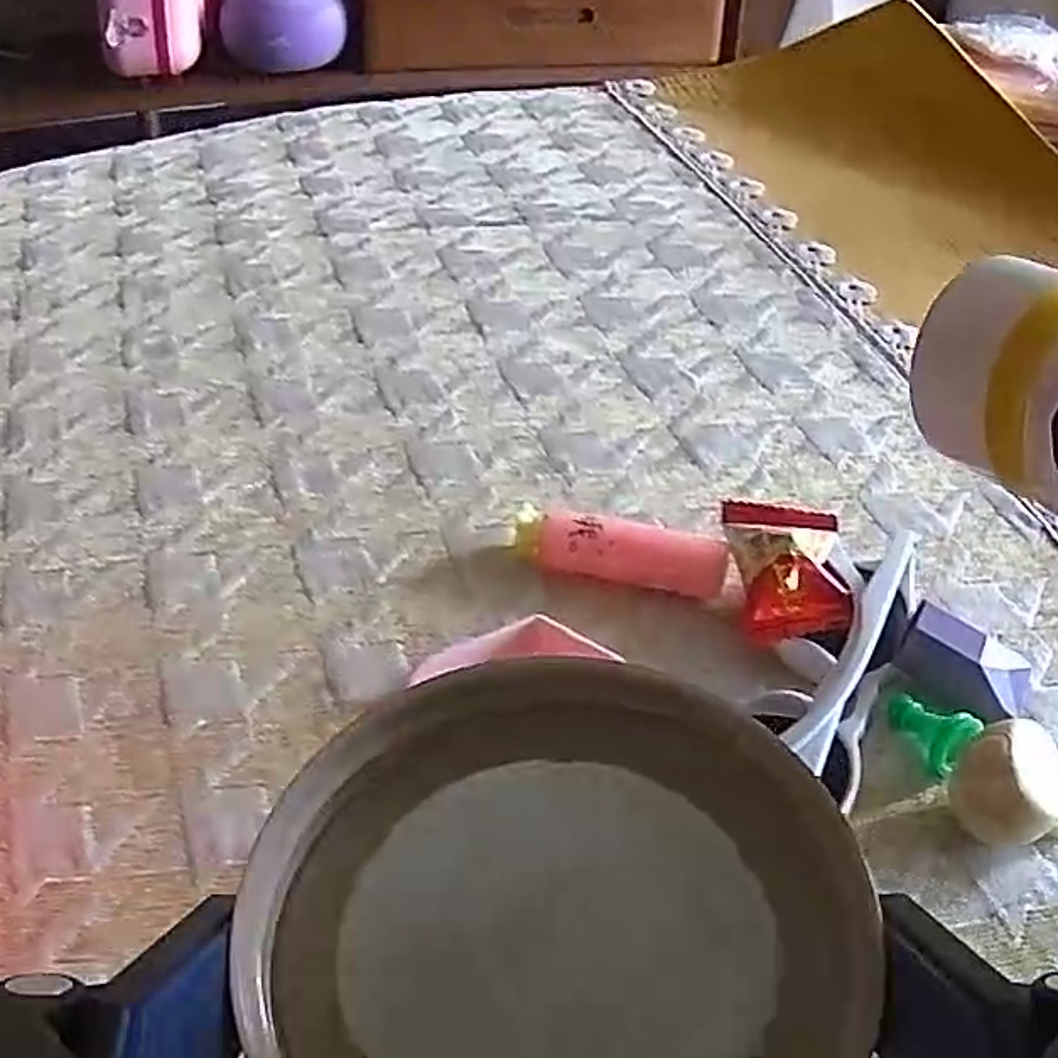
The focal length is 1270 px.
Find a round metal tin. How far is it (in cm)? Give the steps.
Location: (557, 962)
Edges: (232, 964), (885, 964)
Apparent size = 885 - 232 = 653 px
Actual size ≈ 6.8 cm
Depth = focal length · actual size / apparent size = 1270 · 6.8 / 653 = 13.2 cm
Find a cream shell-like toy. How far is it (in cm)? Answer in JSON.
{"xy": [1009, 783], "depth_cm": 27.7}
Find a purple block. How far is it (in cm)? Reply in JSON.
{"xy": [976, 660], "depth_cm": 31.9}
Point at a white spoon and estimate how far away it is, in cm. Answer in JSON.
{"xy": [869, 638], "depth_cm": 30.8}
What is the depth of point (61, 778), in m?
0.30
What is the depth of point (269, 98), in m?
1.65
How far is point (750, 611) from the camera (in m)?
0.33
